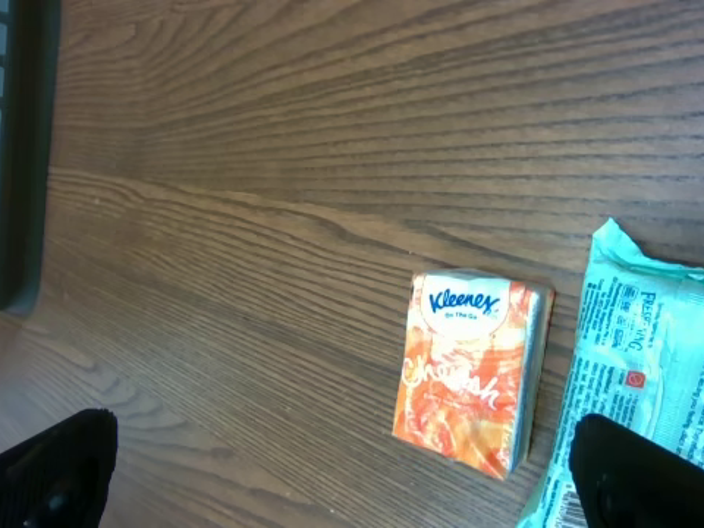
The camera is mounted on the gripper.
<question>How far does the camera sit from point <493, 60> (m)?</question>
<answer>0.21</answer>
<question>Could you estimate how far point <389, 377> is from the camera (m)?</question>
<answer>0.24</answer>
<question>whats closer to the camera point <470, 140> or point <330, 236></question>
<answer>point <470, 140></answer>
